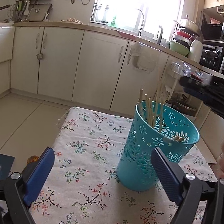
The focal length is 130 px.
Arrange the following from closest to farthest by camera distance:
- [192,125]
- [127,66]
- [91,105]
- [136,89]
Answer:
1. [192,125]
2. [127,66]
3. [136,89]
4. [91,105]

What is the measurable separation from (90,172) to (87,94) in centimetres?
99.1

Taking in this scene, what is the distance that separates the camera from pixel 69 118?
39.2 cm

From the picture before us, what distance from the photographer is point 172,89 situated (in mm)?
918

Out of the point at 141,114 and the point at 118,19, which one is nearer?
the point at 141,114

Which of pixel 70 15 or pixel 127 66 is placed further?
pixel 70 15

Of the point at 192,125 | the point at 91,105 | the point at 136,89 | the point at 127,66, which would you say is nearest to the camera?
the point at 192,125

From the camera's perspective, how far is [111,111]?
127.9cm

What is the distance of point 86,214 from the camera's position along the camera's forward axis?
0.173 meters

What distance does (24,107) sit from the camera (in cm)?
103.3

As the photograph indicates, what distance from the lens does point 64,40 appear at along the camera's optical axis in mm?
939

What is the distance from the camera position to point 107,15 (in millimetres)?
1307

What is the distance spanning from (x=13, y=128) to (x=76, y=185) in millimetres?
880

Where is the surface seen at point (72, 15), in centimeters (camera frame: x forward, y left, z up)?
(123.8, 45.0, 116.7)

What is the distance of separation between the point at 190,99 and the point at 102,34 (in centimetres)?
98.8

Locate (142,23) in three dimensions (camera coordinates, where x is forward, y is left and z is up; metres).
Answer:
(1.258, -0.373, 1.015)

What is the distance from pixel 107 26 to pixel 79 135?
58.61 inches

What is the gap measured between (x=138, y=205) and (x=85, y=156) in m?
0.163

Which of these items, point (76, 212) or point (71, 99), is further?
point (71, 99)

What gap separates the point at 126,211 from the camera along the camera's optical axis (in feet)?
0.645

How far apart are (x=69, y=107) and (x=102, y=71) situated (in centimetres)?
46.8

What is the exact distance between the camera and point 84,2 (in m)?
1.164

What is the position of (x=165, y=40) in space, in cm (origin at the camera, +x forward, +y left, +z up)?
(143.8, -70.2, 90.7)
